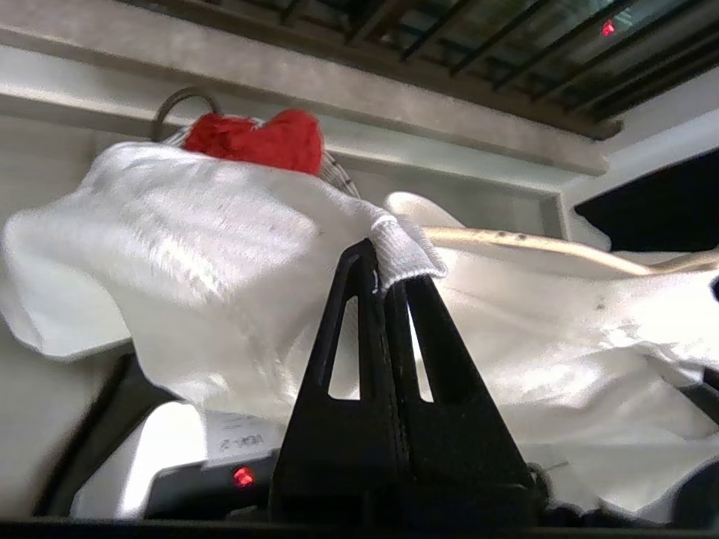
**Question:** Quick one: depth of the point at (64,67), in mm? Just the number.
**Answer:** 774

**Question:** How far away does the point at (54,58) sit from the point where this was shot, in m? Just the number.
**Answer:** 0.744

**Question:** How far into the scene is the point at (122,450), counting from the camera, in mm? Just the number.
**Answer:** 614

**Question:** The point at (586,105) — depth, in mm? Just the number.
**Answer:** 1253

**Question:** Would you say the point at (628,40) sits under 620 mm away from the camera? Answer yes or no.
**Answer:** no

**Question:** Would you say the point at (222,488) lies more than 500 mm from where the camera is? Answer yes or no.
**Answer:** yes

